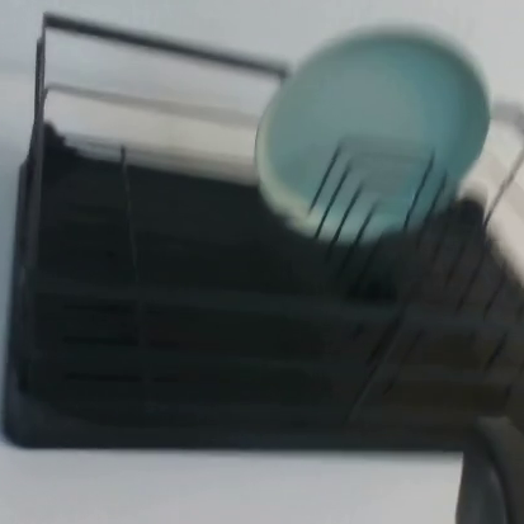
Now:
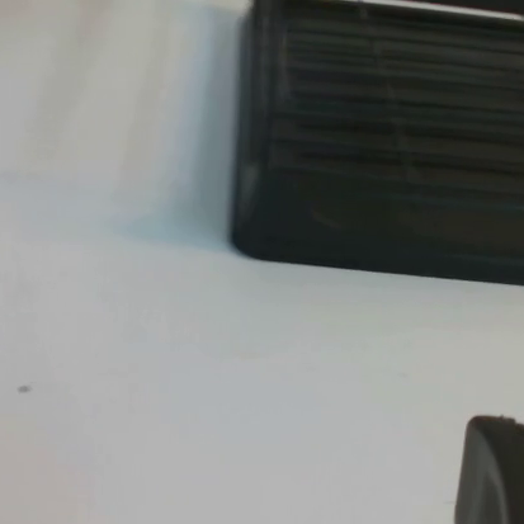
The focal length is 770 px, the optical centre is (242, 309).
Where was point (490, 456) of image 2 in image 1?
on the gripper
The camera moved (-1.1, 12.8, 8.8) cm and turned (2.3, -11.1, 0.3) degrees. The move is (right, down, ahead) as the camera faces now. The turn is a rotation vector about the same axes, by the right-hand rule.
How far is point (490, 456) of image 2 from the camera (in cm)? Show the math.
In image 1: it moves with the camera, so can't triangulate
Depth ≈ 10.0 cm
